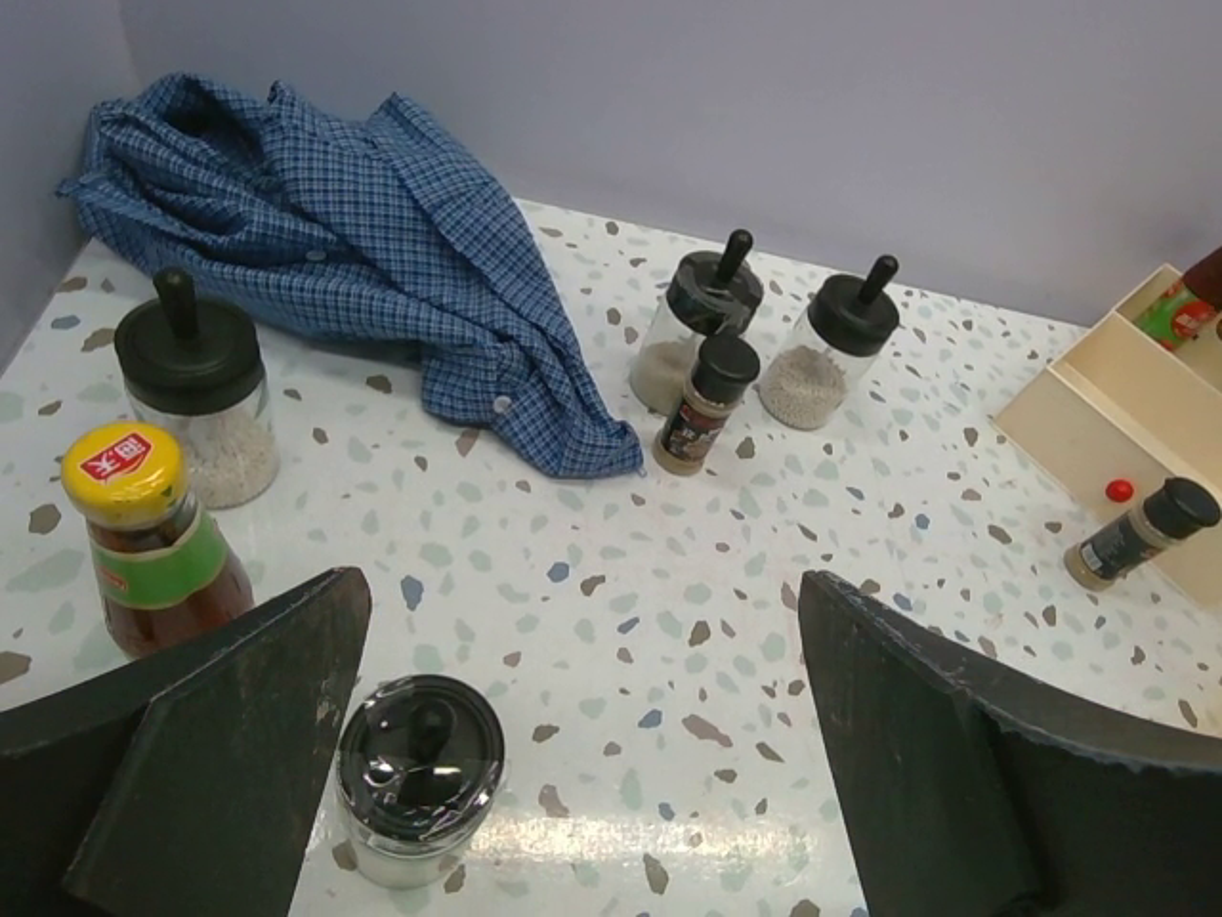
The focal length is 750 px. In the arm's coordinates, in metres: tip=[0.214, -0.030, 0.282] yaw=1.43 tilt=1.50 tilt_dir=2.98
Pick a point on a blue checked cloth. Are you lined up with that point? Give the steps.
Blue checked cloth: at (346, 230)
Spot straight below the gripper: (482, 796)
Gap right in the image: about -0.123 m
Gap up in the image: about 0.353 m
Image right, in the arm's axes = (cos(yaw), sin(yaw)) = (cos(1.43), sin(1.43)) = (0.140, 0.990)
Image up, in the arm's axes = (-sin(yaw), cos(yaw)) = (-0.990, 0.140)
Move = gap right * image right + gap up * image up = -0.123 * (0.140, 0.990) + 0.353 * (-0.990, 0.140) = (-0.367, -0.072) m
Goal = tip + move = (0.214, -0.030) + (-0.367, -0.072) = (-0.153, -0.102) m
Distance to move = sqrt((-0.367)^2 + (-0.072)^2) = 0.374 m
Lined up (within 0.02 m)? 0.374 >= 0.02, so no
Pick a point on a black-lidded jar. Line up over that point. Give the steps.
Black-lidded jar: at (422, 746)
Spot straight below the gripper: (482, 796)
Gap right in the image: about -0.024 m
Gap up in the image: about 0.014 m
Image right, in the arm's axes = (cos(yaw), sin(yaw)) = (cos(1.43), sin(1.43)) = (0.140, 0.990)
Image up, in the arm's axes = (-sin(yaw), cos(yaw)) = (-0.990, 0.140)
Move = gap right * image right + gap up * image up = -0.024 * (0.140, 0.990) + 0.014 * (-0.990, 0.140) = (-0.017, -0.022) m
Goal = tip + move = (0.214, -0.030) + (-0.017, -0.022) = (0.197, -0.052) m
Distance to move = sqrt((-0.017)^2 + (-0.022)^2) = 0.028 m
Lined up before moving (within 0.02 m)? 0.028 >= 0.02, so no
